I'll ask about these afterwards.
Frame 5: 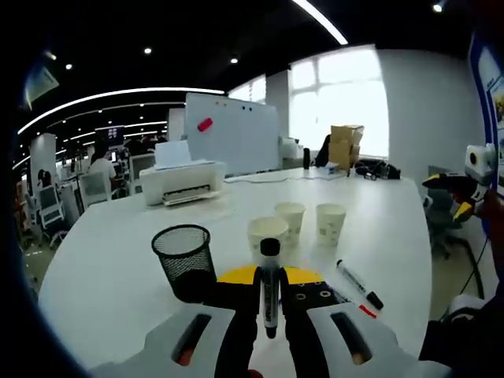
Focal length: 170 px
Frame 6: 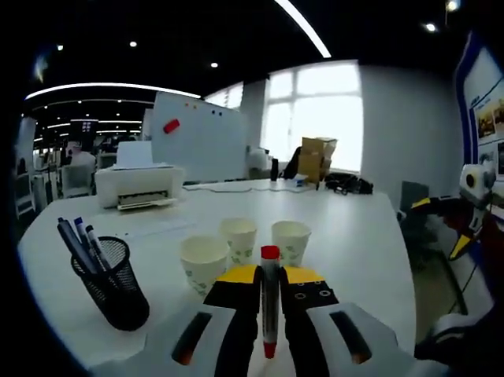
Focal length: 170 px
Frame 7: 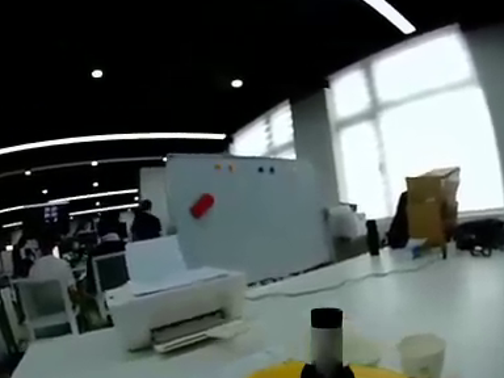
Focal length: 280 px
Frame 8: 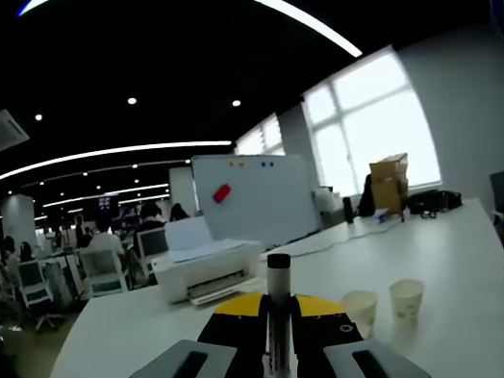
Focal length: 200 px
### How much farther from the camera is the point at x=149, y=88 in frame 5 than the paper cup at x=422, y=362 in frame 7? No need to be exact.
90 in

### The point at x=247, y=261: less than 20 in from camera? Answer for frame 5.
yep

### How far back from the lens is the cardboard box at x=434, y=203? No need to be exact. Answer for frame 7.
roughly 52 in

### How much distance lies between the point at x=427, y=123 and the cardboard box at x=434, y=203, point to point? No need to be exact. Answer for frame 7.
roughly 46 in

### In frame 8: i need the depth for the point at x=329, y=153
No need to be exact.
roughly 111 in

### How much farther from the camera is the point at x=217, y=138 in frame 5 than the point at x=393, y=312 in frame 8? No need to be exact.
34 in

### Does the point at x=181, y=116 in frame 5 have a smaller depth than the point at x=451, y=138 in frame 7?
nope

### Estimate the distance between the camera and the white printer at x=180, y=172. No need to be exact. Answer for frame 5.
roughly 26 in

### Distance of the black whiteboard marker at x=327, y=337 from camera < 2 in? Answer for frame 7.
nope

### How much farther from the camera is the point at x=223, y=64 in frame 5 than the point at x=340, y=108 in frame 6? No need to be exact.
31 in

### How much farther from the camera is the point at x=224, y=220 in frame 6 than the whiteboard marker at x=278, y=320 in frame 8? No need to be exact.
8 in

